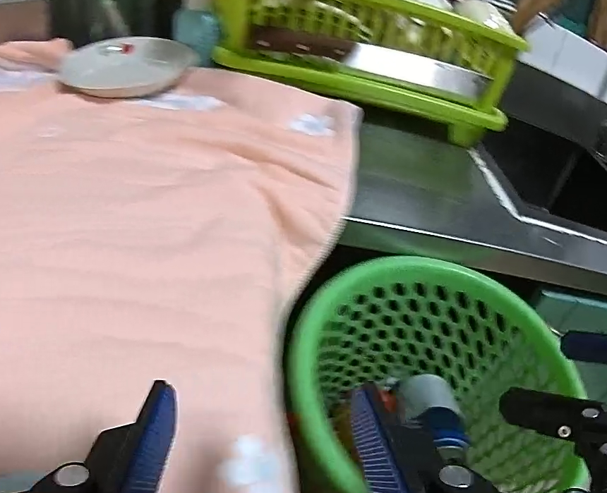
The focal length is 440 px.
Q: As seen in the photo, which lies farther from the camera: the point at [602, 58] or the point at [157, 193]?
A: the point at [602, 58]
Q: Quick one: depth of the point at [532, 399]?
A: approx. 16.4 cm
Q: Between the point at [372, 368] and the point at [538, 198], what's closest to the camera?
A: the point at [372, 368]
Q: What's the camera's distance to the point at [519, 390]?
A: approx. 17.4 cm
